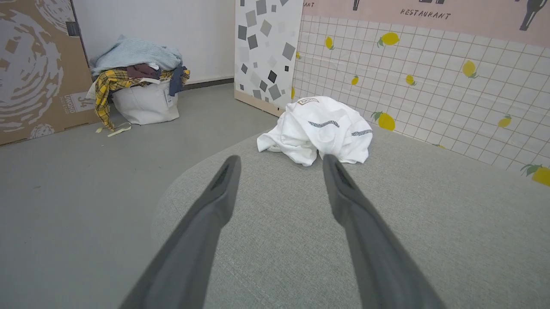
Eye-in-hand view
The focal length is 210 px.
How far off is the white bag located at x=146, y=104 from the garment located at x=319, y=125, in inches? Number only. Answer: 44.3
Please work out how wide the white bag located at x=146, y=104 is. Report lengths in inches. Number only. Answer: 8.4
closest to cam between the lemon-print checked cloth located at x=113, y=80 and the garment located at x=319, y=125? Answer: garment
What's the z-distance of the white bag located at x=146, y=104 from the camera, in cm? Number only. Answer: 114.9
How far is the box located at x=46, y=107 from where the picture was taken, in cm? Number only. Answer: 99.1
